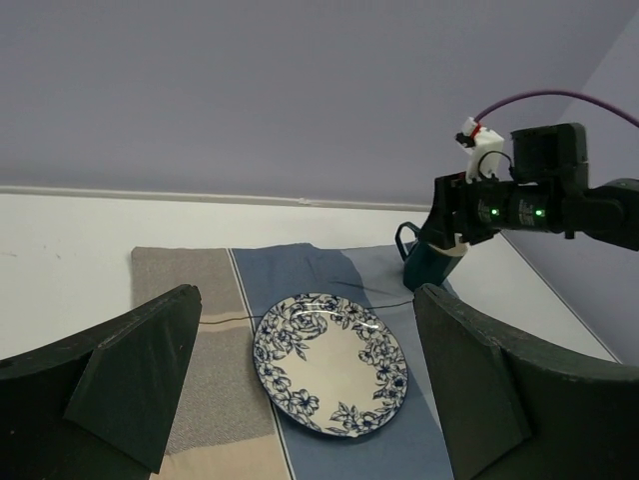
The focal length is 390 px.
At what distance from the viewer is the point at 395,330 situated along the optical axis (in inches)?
24.05

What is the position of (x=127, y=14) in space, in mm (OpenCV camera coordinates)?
(-255, -301, 504)

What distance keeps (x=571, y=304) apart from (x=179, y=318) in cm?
94.1

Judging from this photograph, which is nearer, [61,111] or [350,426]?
[350,426]

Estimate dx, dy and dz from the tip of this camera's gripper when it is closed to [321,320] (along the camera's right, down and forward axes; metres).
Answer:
(0.005, 0.093, 0.426)

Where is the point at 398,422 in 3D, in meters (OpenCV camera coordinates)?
(0.097, 0.225, 0.495)

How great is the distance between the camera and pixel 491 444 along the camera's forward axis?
0.274ft

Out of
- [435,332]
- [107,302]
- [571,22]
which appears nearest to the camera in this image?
[435,332]

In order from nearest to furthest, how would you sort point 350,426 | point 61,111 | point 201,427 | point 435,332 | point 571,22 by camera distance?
point 435,332 → point 201,427 → point 350,426 → point 61,111 → point 571,22

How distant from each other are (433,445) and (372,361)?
0.420ft

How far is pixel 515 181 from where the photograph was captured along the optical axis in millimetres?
454

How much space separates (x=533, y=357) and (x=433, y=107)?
76.7cm

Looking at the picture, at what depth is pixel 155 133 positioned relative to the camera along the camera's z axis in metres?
0.626

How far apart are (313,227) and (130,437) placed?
65.9 cm

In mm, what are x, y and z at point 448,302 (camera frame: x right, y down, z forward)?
(38, 17, 117)

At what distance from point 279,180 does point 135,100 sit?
0.935 feet

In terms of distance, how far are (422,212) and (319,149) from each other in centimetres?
31.9

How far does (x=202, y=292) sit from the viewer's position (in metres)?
0.551

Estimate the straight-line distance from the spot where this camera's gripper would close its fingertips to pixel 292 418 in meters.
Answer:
0.346

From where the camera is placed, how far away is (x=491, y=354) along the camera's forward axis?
0.272 feet

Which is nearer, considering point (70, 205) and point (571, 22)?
point (70, 205)

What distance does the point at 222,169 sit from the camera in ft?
2.337

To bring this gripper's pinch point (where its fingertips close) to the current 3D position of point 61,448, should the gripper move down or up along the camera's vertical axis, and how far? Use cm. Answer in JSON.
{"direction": "down", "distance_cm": 2.2}

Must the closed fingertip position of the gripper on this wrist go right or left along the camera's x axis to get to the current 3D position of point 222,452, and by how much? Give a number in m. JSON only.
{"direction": "left", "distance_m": 0.100}

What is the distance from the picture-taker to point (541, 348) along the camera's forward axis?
83 millimetres

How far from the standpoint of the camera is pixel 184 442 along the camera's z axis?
40.3 centimetres

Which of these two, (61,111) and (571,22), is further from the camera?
(571,22)
